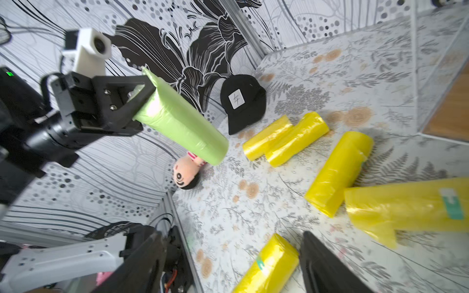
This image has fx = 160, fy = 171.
[request] If the photo is cropped starting at the upper edge, would the green roll located at column 166, row 113 be removed before the yellow roll located at column 337, row 175?
1) no
2) yes
[reply] 2
[request] Nudging the yellow roll located at column 337, row 175 so it sits nearer the image's vertical centre line means moving it which way, left or right?
1) right
2) left
[reply] 2
[request] If you stood behind the camera looking the way it points, which hand would be on the side of the yellow roll located at column 337, row 175: right or left?
1) right
2) left
[reply] 1
